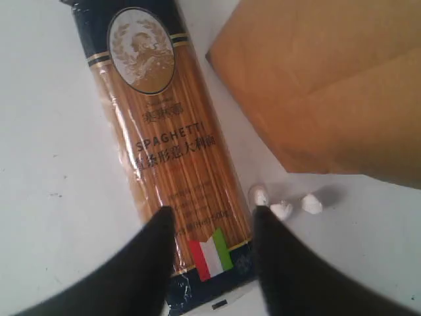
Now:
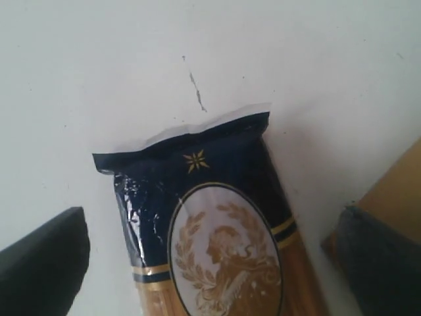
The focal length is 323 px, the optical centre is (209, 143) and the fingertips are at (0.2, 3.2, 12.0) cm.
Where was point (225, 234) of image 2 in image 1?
[142, 37]
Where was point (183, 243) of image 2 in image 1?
[116, 40]
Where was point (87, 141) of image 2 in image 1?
out of view
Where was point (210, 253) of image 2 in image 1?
[132, 46]
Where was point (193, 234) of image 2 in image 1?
[122, 35]
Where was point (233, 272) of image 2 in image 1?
[146, 57]
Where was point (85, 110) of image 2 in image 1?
out of view
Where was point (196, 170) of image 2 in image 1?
[124, 0]
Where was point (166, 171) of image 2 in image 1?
out of view
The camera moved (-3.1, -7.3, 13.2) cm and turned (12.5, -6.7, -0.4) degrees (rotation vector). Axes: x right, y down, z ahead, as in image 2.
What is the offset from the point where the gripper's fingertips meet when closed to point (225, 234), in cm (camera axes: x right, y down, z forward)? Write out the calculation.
In image 1: (142, 37)
Lens distortion: small
Without the rotation = (142, 37) rotated by (-12.5, 6.7, 0.4) degrees = (183, 112)
Disparity in y = 112 − 234 = -122 px
Pixels from centre = 112 − 143 = -31 px
Depth = (focal length × move down − pixels from centre × move ahead) / disparity = (323 × (-7.3) − (-31) × 13.2) / (-122) = (-2357.9 − (-409.2)) / (-122) = -1948.7 / (-122) = 16.0 cm
Right of the camera = (x − centre x) × depth / focal length = (225 − 209) × 16.0 / 323 = 0.8 cm
Down from the camera = (y − centre y) × depth / focal length = (234 − 143) × 16.0 / 323 = 4.5 cm
From the fingertips = (right, down, depth) − fingertips = (0.8, 4.5, 16.0) − (0.2, 3.2, 12.0) = (0.6, 1.3, 4.0) cm
Is that point where the fingertips would close? no
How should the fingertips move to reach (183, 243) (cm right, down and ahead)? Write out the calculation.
In image 1: (116, 40)
Lens distortion: small
Without the rotation = (116, 40) rotated by (-12.5, 6.7, 0.4) degrees = (159, 115)
Disparity in y = 115 − 243 = -128 px
Pixels from centre = 115 − 143 = -28 px
Depth = (focal length × move down − pixels from centre × move ahead) / disparity = (323 × (-7.3) − (-28) × 13.2) / (-128) = (-2357.9 − (-369.6)) / (-128) = -1988.3 / (-128) = 15.5 cm
Right of the camera = (x − centre x) × depth / focal length = (183 − 209) × 15.5 / 323 = -1.2 cm
Down from the camera = (y − centre y) × depth / focal length = (243 − 143) × 15.5 / 323 = 4.8 cm
From the fingertips = (right, down, depth) − fingertips = (-1.2, 4.8, 15.5) − (0.2, 3.2, 12.0) = (-1.4, 1.6, 3.5) cm
Is that point where the fingertips would close? no
